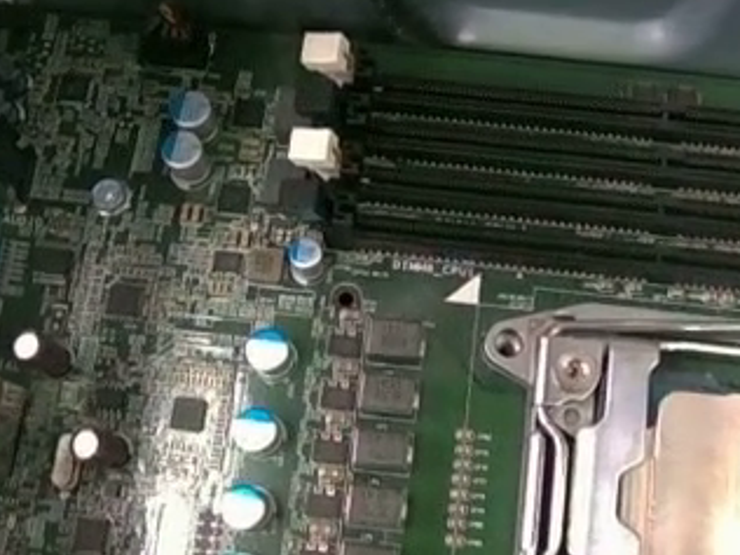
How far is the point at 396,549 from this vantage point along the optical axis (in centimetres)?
16.3

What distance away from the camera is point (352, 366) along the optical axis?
17.8 cm

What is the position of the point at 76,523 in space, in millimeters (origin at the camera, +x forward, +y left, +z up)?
(172, 54, -45)

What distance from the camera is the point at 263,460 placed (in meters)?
0.173

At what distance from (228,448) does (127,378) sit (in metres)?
0.024

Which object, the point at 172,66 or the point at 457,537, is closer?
the point at 457,537

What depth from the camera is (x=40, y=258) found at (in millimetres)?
188

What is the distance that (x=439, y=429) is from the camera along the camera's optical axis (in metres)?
0.173

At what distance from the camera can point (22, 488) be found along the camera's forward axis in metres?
0.175

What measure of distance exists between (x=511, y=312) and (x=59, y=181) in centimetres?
9.5

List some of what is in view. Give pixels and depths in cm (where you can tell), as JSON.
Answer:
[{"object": "cpu cover", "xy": [591, 462], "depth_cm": 16.5}, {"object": "thin wire lever", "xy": [717, 326]}]

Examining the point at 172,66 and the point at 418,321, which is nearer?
the point at 418,321

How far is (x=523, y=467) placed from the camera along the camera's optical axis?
0.169 meters

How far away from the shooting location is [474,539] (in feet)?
0.548

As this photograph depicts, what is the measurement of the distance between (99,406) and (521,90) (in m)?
0.104

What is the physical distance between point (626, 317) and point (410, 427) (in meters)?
0.047

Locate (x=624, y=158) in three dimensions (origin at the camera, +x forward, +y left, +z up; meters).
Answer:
(0.184, -0.051, 0.024)
